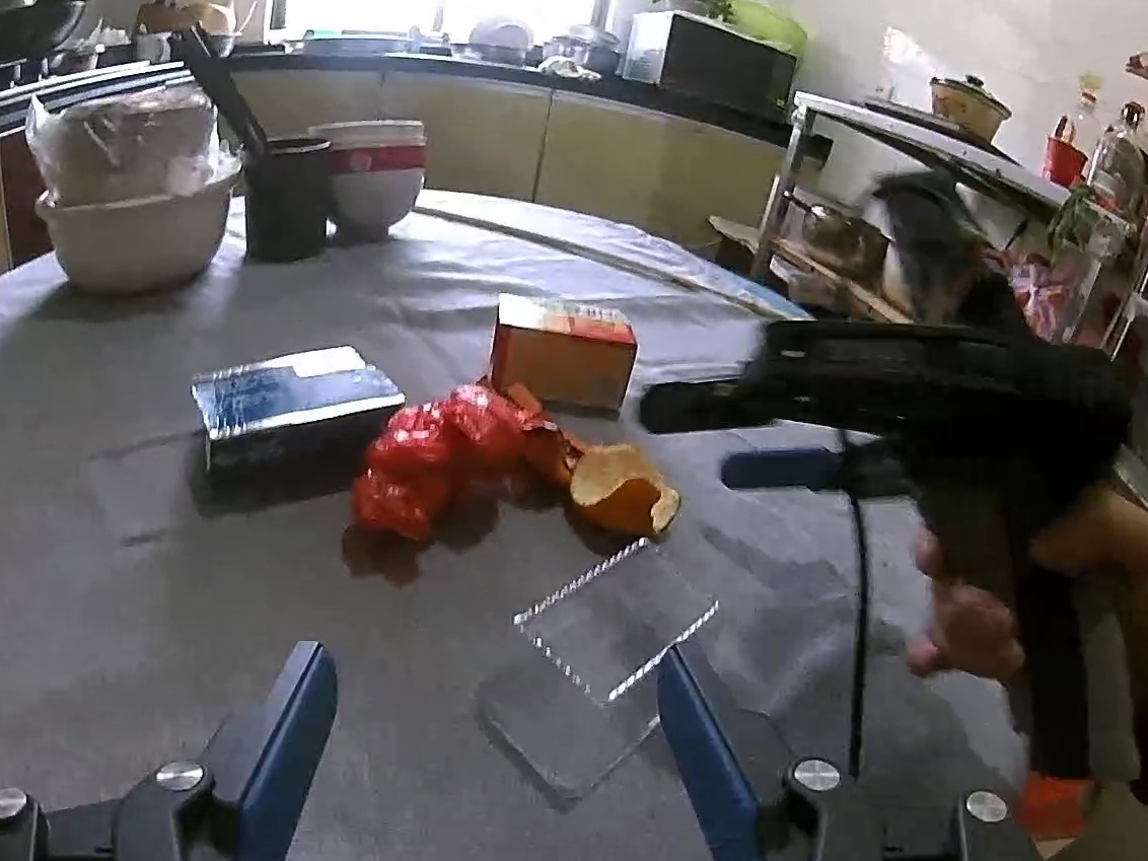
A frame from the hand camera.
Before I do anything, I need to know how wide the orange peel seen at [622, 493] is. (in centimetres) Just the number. 5.4
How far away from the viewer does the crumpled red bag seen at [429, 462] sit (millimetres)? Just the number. 252
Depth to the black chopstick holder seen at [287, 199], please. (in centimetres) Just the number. 47.0
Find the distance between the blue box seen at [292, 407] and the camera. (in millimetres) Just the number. 266
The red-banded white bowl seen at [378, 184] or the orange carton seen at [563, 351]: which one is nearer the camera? orange carton
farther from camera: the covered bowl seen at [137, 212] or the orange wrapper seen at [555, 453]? covered bowl
